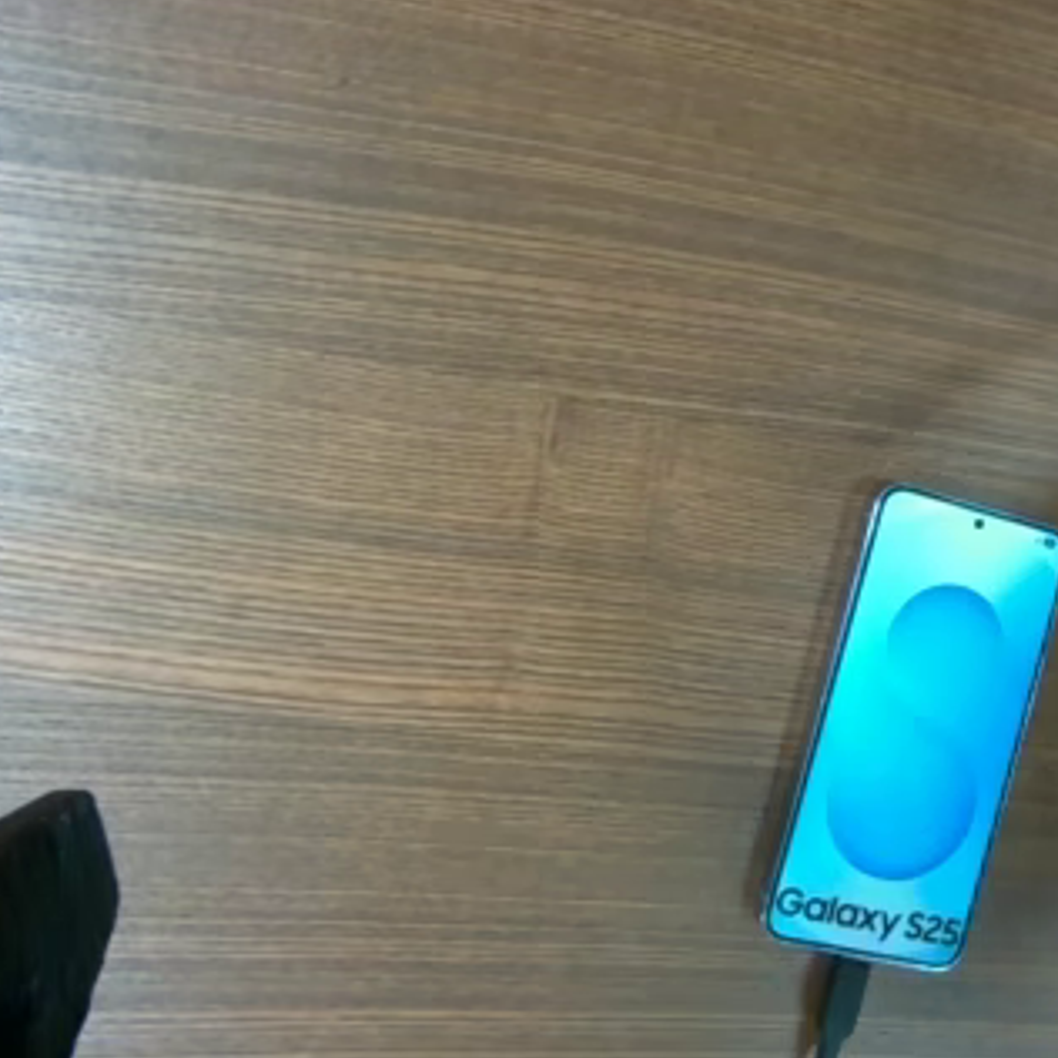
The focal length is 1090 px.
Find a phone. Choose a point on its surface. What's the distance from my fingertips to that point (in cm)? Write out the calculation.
Where the fingertips would meet: pixel (637, 849), depth ~ 9.5 cm
Phone: pixel (925, 711), depth ~ 34.0 cm
Forward = object depth - fingertip depth = 34.0 - 9.5 = 24.5 cm
Right of the fingertips ~ 8.8 cm
Down from the fingertips ~ 4.3 cm
Distance = sqrt(forward**2 + right**2 + down**2) = sqrt(24.5**2 + 8.8**2 + 4.3**2) = 26.4 cm
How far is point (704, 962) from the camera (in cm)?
33.6
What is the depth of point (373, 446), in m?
0.31
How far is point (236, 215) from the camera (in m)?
0.30
